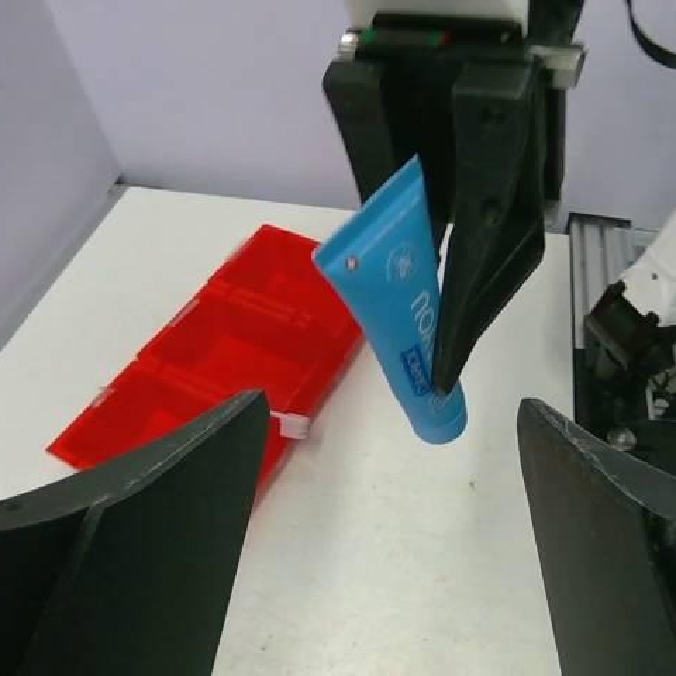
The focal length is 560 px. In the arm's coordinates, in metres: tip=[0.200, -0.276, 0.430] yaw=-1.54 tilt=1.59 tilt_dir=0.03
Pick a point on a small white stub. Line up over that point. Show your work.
Small white stub: pixel (292, 421)
Where the gripper would land: below the picture
Error right in the picture ≈ -0.113 m
Error up in the picture ≈ 0.215 m
Picture right, in the arm's axes = (cos(yaw), sin(yaw)) = (cos(-1.54), sin(-1.54)) = (0.031, -1.000)
Picture up, in the arm's axes = (-sin(yaw), cos(yaw)) = (1.000, 0.031)
Move = error right × picture right + error up × picture up = -0.113 × (0.031, -1.000) + 0.215 × (1.000, 0.031) = (0.211, 0.120) m
New position = tip + move = (0.200, -0.276) + (0.211, 0.120) = (0.411, -0.156) m
Length of the move = √(0.211² + 0.120²) = 0.243 m
Already lined up (within 0.02 m)? 0.243 ≥ 0.02, so no
